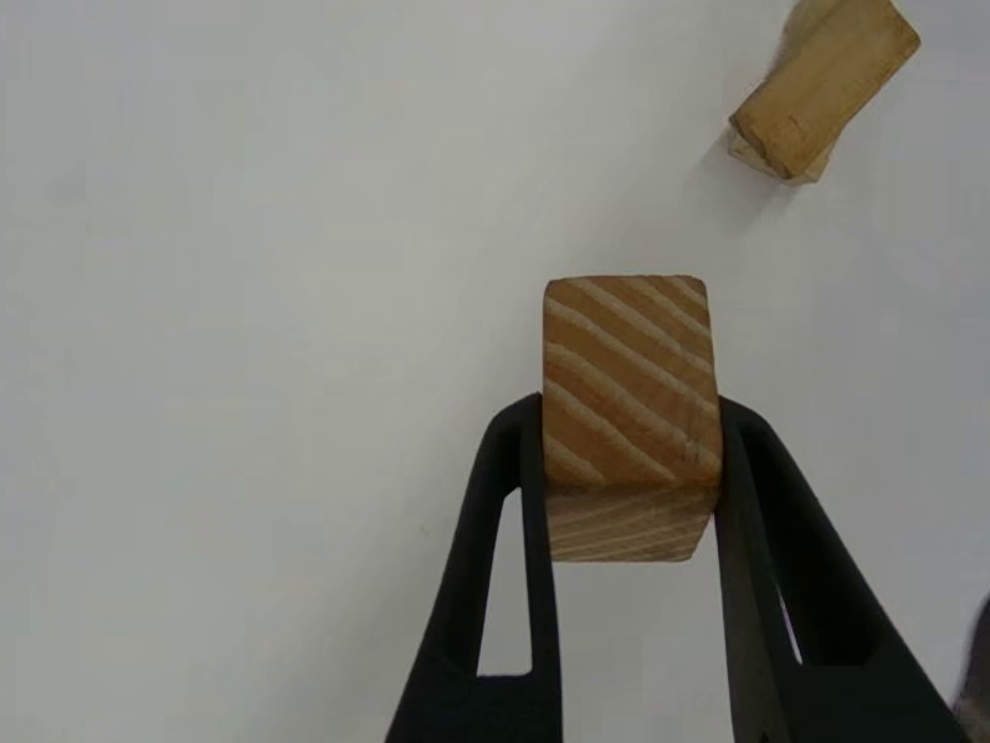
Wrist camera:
Please check if the small triangular block at (627, 410)'s width goes beyond 0.046 m. True or false? Answer: False
Whats the length of the small triangular block at (627, 410)
No need to be exact. Reply in plain English. Answer: The overall length of the small triangular block at (627, 410) works out to 0.05 m.
If you measured straight from the small triangular block at (627, 410) to the rectangular block at (825, 85) with a ruler, what would you get? No need to be exact. Reply in plain English. Answer: The straight-line distance between the small triangular block at (627, 410) and the rectangular block at (825, 85) is 0.22 m.
Which is further off, the small triangular block at (627, 410) or the rectangular block at (825, 85)? Reply in plain English. Answer: Of the small triangular block at (627, 410) and the rectangular block at (825, 85), the one sitting further away is the rectangular block.
